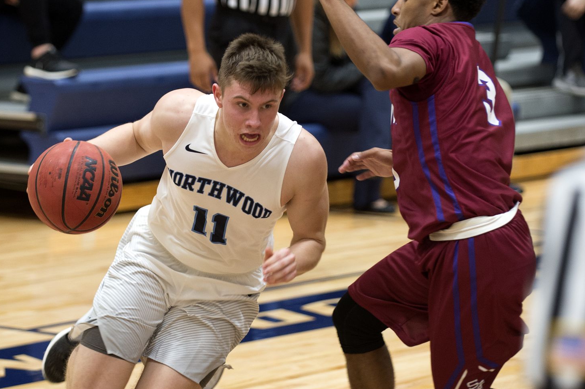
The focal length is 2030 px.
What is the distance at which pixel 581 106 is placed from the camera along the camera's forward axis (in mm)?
17930

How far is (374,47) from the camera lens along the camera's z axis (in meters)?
5.17

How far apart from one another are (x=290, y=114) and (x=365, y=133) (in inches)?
30.9

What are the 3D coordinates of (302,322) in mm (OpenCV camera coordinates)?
(47, 614, 9694)

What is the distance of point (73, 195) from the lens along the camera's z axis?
6.40 meters

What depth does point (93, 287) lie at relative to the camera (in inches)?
417

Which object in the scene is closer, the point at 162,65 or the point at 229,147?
the point at 229,147

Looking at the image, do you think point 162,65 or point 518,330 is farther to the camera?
point 162,65

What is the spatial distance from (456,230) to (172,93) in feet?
4.25

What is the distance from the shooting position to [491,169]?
570 cm

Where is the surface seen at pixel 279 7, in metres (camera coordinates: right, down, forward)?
(-0.08, -1.09, 11.77)

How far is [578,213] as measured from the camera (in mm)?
2428

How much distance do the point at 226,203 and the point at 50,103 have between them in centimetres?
701

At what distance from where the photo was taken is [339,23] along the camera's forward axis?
5.26 metres

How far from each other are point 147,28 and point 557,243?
44.0 feet

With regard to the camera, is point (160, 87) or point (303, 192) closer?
point (303, 192)

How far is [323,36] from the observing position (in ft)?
45.4

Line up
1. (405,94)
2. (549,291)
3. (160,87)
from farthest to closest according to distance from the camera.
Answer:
(160,87), (405,94), (549,291)

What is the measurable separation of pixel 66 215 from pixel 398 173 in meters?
1.21

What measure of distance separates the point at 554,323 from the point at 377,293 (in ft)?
12.0

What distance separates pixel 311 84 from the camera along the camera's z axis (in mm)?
14297

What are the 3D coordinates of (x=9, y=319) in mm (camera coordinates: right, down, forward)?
(-1339, 590, 9593)

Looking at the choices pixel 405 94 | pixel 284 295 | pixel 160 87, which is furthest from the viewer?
pixel 160 87
